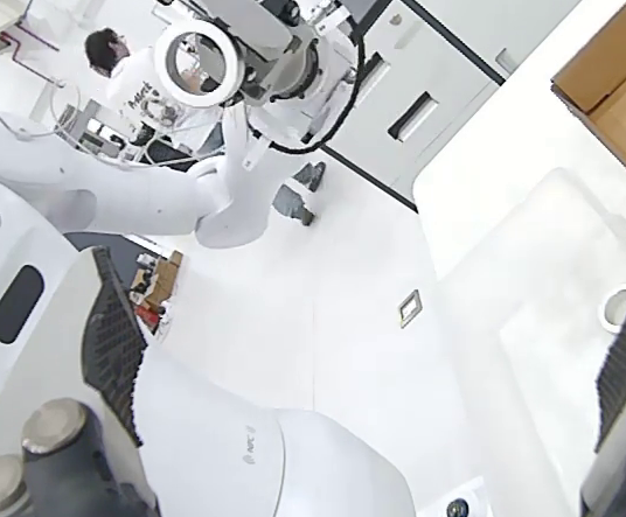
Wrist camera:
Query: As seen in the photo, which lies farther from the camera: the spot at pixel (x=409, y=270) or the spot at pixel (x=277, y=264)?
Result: the spot at pixel (x=277, y=264)
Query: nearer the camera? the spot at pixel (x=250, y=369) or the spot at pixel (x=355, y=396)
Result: the spot at pixel (x=355, y=396)
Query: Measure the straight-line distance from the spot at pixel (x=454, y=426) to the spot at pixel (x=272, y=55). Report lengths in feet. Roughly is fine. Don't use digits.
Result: five feet
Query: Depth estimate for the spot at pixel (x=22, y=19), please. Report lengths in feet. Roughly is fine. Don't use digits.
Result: nineteen feet
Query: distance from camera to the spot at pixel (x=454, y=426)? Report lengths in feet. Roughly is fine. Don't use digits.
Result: five feet
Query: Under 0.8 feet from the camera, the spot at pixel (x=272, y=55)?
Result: nope
